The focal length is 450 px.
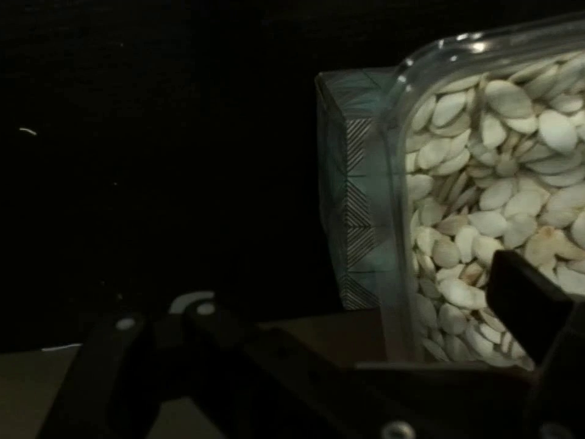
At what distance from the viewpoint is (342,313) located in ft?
1.402

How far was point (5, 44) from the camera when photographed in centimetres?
30.4

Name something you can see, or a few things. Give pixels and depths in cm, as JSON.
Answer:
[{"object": "lunchbox", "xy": [461, 58], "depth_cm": 18.0}, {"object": "seeds", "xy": [498, 195], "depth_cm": 20.9}]

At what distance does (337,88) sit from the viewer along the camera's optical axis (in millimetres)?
271

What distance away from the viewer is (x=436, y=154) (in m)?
0.202

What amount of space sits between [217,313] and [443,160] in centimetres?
13.6

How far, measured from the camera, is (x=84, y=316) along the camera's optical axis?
41.4cm

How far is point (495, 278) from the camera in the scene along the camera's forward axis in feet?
0.520

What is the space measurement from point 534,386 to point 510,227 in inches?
5.74

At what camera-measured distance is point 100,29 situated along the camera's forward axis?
11.91 inches

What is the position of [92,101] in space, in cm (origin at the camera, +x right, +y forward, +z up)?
(-14.7, 32.5, 8.6)

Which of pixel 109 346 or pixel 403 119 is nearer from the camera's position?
pixel 109 346

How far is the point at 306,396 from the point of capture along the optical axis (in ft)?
0.260

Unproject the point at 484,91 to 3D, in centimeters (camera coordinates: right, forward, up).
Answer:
(7.8, 18.5, 5.3)

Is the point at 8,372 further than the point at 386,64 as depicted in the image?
Yes

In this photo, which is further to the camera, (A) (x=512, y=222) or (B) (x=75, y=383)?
(A) (x=512, y=222)

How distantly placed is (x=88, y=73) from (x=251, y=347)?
0.961 ft

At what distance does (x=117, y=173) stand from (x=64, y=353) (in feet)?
0.672
